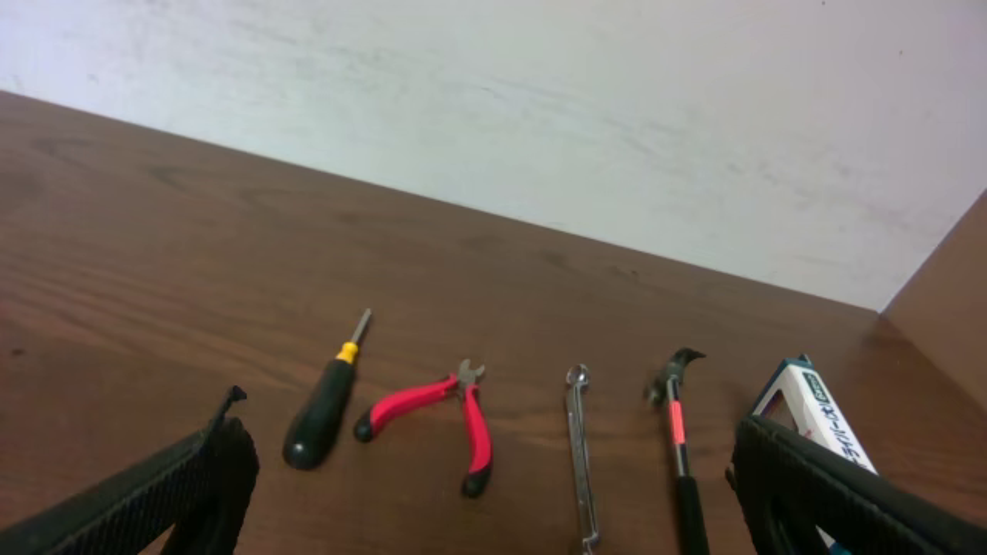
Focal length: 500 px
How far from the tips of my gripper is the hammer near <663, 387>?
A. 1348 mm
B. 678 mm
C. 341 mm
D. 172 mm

C

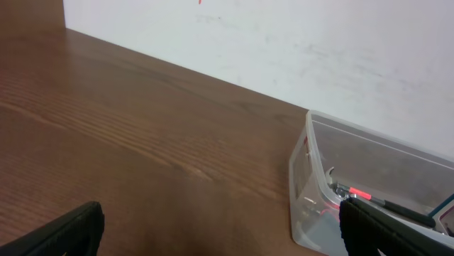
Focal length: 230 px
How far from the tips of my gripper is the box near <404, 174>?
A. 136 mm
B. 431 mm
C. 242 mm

B

